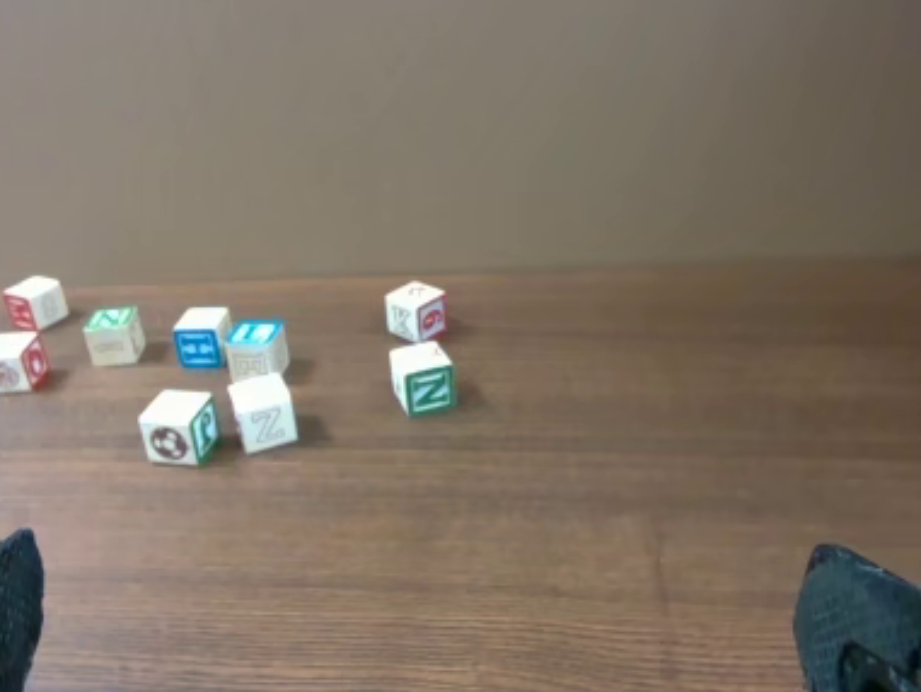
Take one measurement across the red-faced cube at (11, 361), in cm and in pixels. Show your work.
Physical size: about 4.1 cm
Edge pixels: (2, 333), (21, 390)
Size in the image = sqrt((21 - 2)^2 + (390 - 333)^2) = 60 px
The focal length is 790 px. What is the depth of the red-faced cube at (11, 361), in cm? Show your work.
Distance from the camera = focal length * physical size / size in the image = 790 * 4.1 / 60 = 54.0 cm
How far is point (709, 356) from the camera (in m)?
0.490
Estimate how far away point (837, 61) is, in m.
0.546
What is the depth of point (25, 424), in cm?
47.6
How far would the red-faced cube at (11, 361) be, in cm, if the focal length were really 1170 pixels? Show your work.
Distance from the camera = focal length * physical size / size in the image = 1170 * 4.1 / 60 = 80.0 cm
